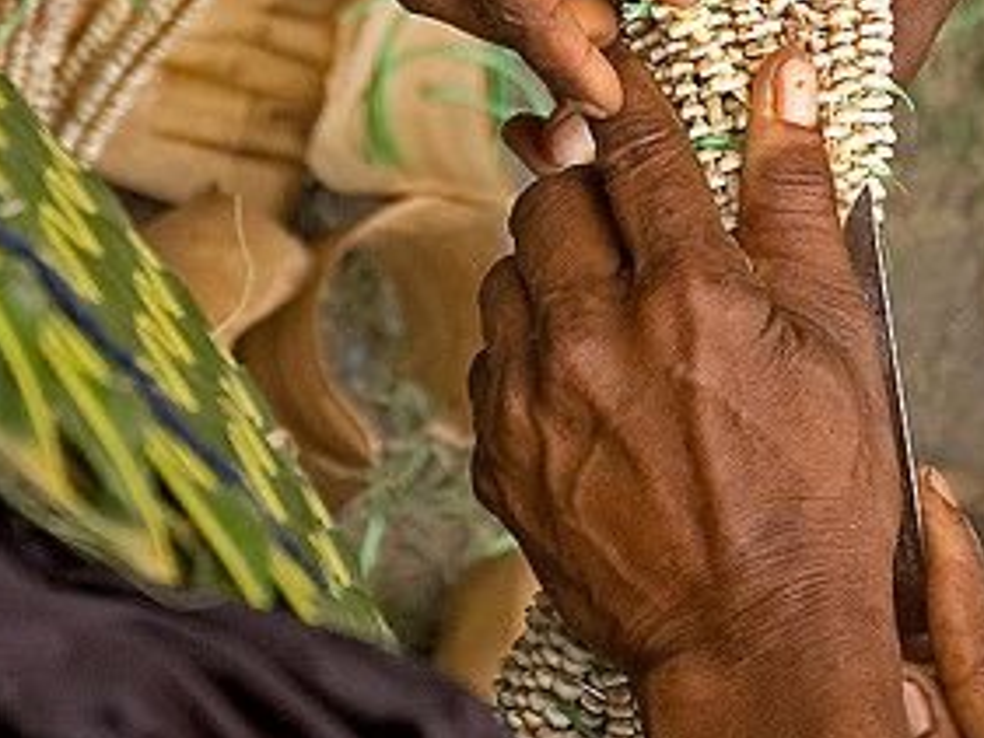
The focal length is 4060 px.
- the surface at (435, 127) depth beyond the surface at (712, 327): 39.5 centimetres
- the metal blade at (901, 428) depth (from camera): 97.8 centimetres
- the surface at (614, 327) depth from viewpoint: 93.7 centimetres
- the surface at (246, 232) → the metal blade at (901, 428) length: 36.5 centimetres
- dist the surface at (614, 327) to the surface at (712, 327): 2.5 centimetres
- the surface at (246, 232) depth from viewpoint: 129.1 centimetres
